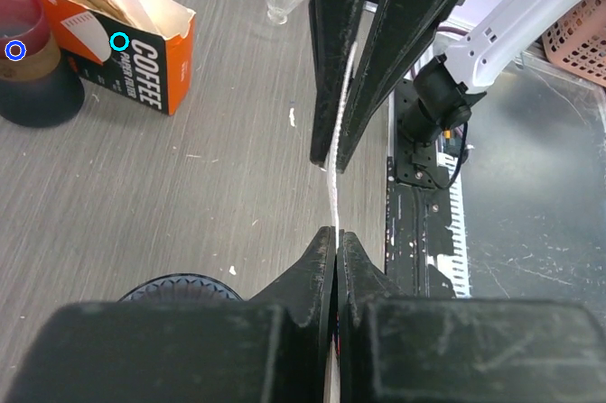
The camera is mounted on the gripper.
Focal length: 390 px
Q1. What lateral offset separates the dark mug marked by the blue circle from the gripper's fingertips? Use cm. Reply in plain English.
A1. Measured left/right from the fingertips, the dark mug marked by the blue circle sits 29.0 cm left.

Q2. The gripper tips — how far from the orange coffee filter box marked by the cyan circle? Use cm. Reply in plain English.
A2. The distance separating the orange coffee filter box marked by the cyan circle from the fingertips is 38.5 cm.

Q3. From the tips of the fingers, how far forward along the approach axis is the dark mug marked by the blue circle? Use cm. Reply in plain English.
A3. Ignoring sideways offset, the dark mug marked by the blue circle is ahead of the fingertips along the approach axis by 24.1 cm.

